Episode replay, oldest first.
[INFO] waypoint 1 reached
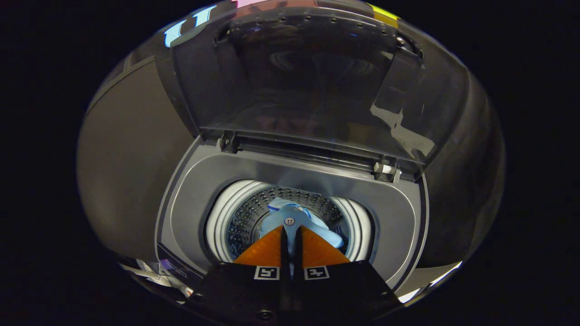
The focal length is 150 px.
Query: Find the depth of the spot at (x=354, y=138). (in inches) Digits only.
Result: 7.5
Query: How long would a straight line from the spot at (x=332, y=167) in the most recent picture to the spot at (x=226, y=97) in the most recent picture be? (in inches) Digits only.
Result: 8.2
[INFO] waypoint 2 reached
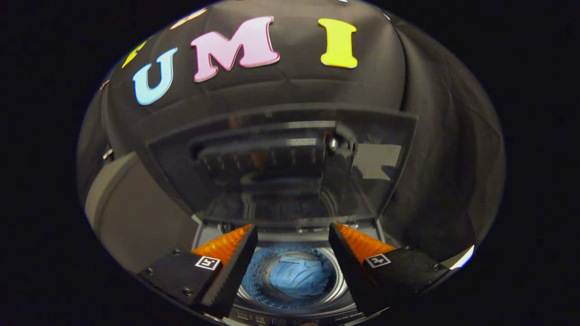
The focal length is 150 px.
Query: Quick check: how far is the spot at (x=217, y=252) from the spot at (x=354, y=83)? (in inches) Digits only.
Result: 27.5
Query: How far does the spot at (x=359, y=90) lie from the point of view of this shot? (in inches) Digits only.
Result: 19.8
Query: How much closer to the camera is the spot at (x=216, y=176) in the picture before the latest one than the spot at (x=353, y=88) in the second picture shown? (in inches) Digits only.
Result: 8.8
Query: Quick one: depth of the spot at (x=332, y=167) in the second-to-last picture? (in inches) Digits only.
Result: 9.1
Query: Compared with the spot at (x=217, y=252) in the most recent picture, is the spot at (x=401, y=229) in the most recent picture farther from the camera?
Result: yes
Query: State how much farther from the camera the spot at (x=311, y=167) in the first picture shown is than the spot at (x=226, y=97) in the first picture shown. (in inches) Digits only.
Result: 2.2
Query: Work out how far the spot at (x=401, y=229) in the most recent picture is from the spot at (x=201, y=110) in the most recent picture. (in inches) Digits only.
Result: 47.2
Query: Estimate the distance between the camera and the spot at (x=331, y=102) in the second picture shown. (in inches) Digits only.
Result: 21.4
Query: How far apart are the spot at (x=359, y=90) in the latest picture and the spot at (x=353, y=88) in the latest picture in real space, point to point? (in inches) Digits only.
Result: 1.3
